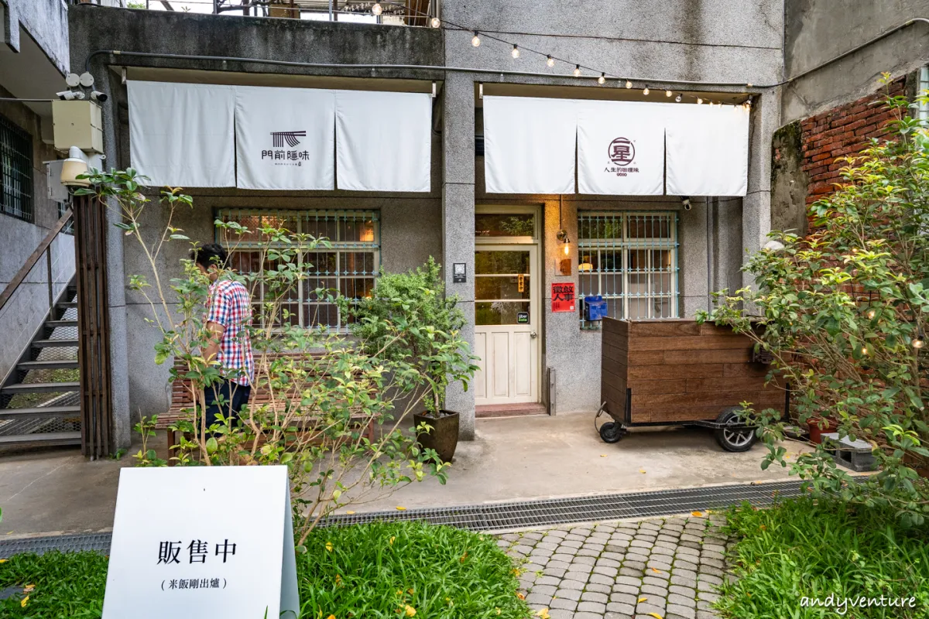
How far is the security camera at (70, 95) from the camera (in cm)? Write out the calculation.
Edge pixels: (56, 94), (85, 94)
Physical size ≈ 31.1 cm
Size in pixels = 85 - 56 = 29 px
Focal length ≈ 550 px
Depth = focal length × physical size / size in pixels = 550 × 31.1 / 29 = 589.8 cm
